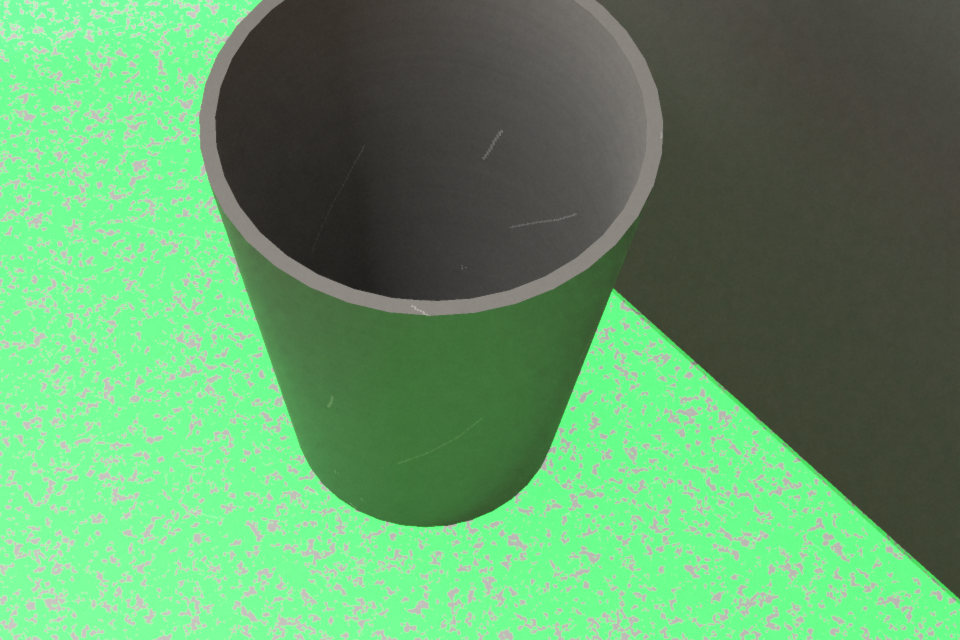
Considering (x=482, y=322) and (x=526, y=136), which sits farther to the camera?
(x=526, y=136)

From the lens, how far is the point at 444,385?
401 mm

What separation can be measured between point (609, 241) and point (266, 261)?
0.203 feet

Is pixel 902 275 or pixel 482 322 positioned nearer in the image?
pixel 482 322

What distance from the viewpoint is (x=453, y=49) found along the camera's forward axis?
0.436 meters

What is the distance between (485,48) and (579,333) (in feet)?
0.215

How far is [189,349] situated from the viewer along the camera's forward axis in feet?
1.625

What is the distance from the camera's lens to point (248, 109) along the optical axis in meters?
0.415

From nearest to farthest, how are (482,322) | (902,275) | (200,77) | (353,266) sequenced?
(482,322)
(353,266)
(200,77)
(902,275)

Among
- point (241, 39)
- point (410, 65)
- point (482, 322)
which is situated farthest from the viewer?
point (410, 65)

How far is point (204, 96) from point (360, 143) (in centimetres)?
6.3

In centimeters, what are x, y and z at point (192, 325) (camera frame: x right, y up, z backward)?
(-6.8, -0.1, -49.9)

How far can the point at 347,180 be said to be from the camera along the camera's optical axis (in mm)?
460

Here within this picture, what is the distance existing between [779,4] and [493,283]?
14.0 cm

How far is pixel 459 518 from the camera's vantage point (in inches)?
18.54

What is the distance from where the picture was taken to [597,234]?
435 millimetres

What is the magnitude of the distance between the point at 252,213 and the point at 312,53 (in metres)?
0.034

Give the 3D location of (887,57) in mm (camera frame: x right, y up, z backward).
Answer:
(107, 69, -552)

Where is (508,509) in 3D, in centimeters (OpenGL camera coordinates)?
(0.6, -4.3, -47.6)

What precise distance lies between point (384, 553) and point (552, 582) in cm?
3.8

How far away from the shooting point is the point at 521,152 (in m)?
0.452

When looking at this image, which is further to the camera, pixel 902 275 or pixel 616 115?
pixel 902 275

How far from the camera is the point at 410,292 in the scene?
497 millimetres
